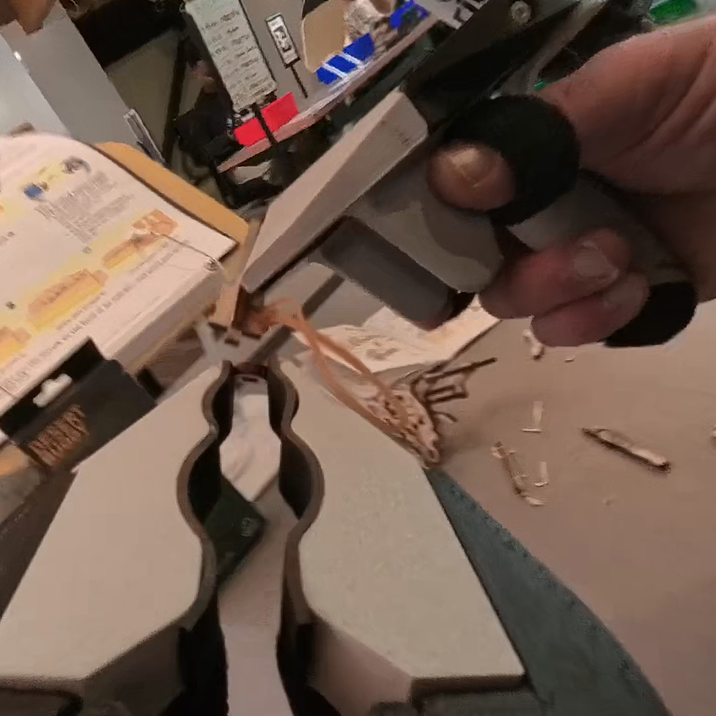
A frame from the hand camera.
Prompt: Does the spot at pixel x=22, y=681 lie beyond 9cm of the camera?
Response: no

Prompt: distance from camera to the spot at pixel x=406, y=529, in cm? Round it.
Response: 8cm

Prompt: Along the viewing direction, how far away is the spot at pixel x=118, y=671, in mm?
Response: 56mm

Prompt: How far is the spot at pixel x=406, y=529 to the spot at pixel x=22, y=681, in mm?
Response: 56mm

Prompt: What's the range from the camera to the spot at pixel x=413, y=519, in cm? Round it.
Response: 9cm

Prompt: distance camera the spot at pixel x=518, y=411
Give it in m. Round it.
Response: 0.43m

